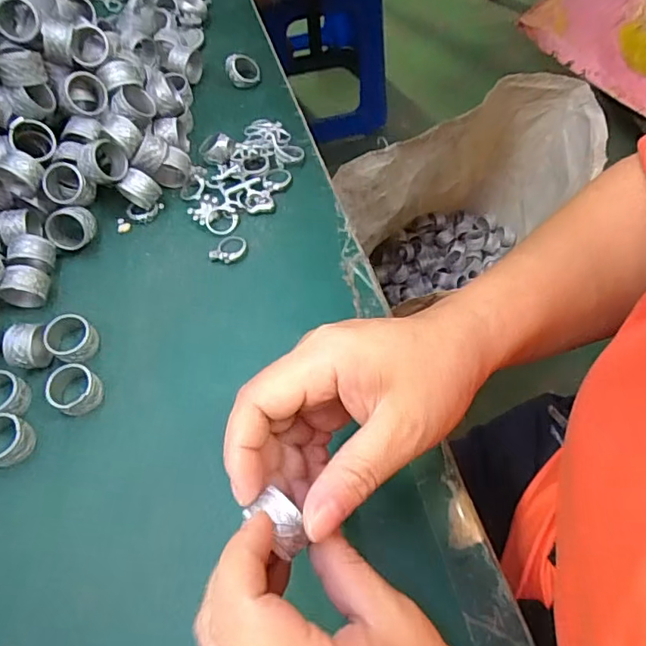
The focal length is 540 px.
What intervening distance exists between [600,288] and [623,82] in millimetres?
1072

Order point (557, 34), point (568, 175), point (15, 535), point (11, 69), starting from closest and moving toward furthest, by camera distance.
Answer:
1. point (15, 535)
2. point (11, 69)
3. point (568, 175)
4. point (557, 34)

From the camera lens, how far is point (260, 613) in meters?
0.17

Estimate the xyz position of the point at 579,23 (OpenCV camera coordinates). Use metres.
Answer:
(0.550, -0.640, 1.110)

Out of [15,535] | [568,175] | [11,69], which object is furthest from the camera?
[568,175]

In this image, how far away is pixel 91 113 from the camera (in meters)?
0.38

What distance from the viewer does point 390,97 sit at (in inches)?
60.80

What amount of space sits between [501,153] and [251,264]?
1.460 ft

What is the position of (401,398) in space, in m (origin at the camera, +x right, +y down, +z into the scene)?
(0.032, 0.030, 0.213)

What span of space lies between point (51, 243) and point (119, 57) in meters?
0.14

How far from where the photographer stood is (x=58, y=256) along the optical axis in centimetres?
38.9

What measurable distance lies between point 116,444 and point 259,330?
0.11 metres

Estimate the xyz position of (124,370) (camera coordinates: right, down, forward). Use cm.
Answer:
(-12.5, 3.0, 34.6)

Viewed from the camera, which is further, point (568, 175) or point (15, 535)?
point (568, 175)

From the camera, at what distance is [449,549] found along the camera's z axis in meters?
0.28

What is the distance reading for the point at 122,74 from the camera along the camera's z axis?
38.6 cm

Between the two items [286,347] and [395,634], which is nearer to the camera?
[395,634]

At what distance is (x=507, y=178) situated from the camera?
0.70m

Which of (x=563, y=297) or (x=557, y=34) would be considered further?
(x=557, y=34)

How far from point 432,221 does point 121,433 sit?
1.877ft

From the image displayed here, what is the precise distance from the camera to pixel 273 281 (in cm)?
36.9

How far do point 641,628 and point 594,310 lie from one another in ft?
0.50

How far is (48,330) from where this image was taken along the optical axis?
0.34 metres
